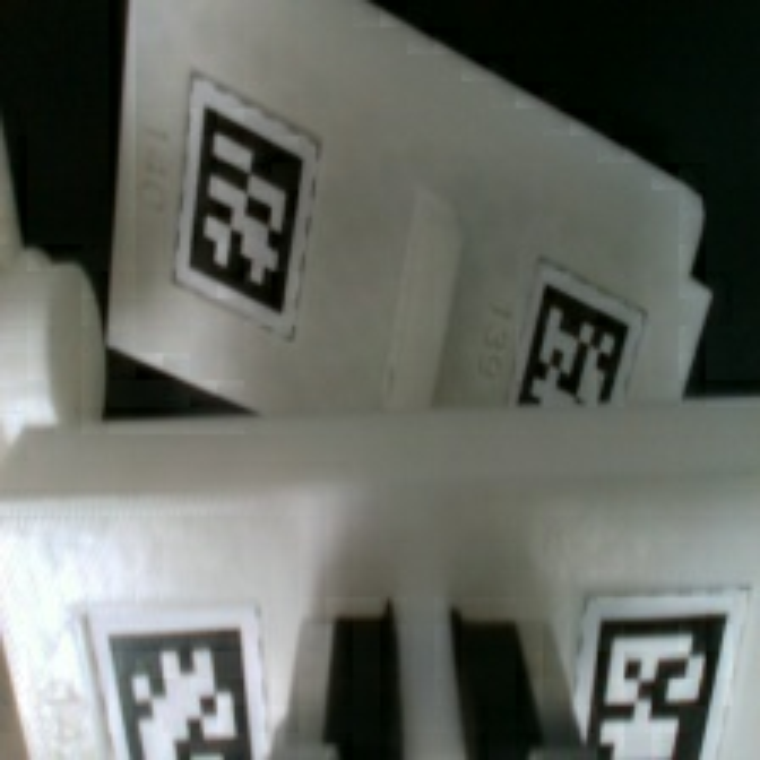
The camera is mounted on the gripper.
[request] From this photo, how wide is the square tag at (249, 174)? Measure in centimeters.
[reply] 2.6 centimeters.
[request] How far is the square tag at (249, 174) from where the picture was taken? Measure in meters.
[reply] 0.110 meters.
